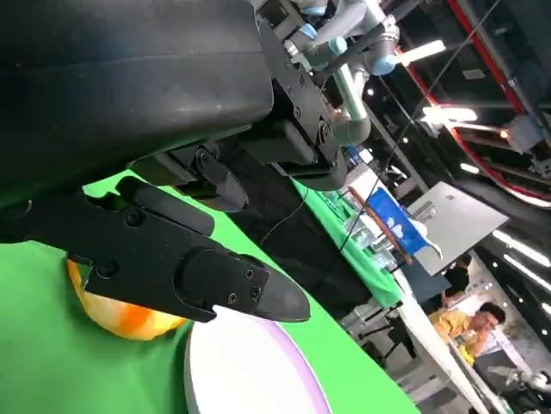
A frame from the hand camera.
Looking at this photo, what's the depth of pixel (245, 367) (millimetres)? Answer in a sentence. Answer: From the viewpoint of this photo, pixel (245, 367) is 321 millimetres away.
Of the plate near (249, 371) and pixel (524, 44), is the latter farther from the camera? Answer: Yes.
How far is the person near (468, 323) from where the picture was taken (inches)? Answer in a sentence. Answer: From where the picture was taken, the person near (468, 323) is about 102.5 inches away.
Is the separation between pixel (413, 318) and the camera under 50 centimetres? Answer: No.
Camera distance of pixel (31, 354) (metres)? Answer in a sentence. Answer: From the lens, pixel (31, 354) is about 0.182 metres away.
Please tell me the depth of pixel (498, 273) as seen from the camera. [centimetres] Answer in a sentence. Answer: Looking through the camera, pixel (498, 273) is about 542.8 centimetres away.
